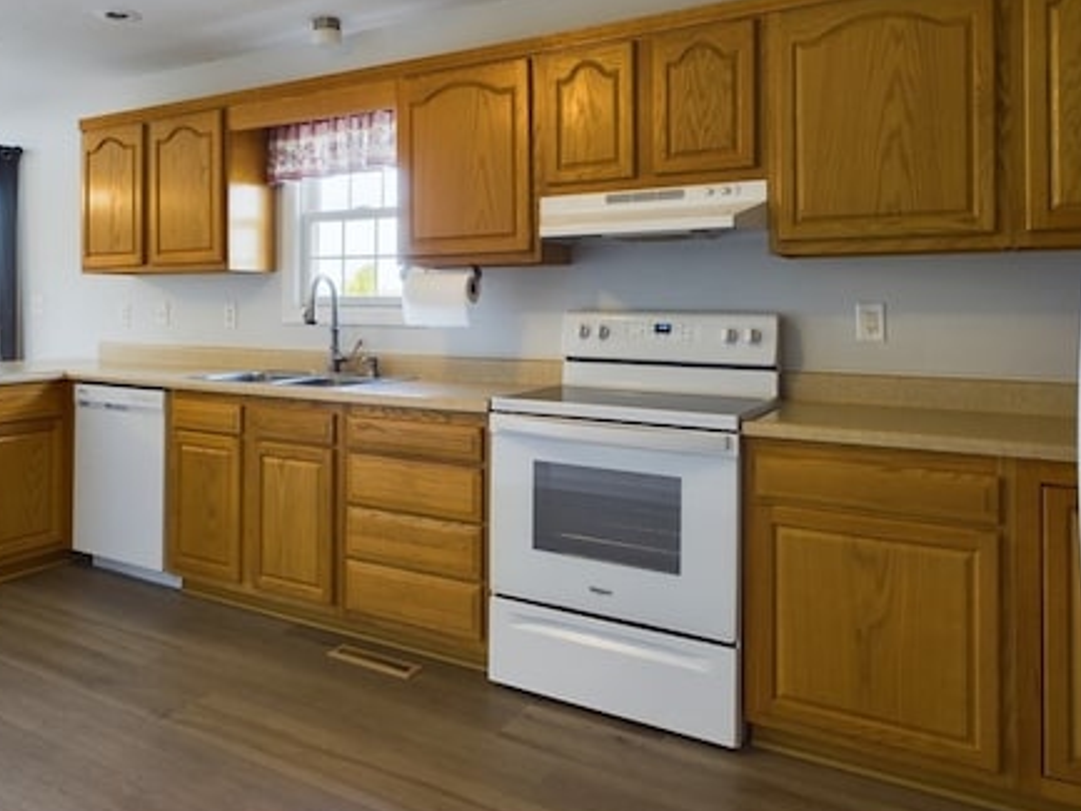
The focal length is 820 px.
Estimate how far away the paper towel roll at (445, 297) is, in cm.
316.2
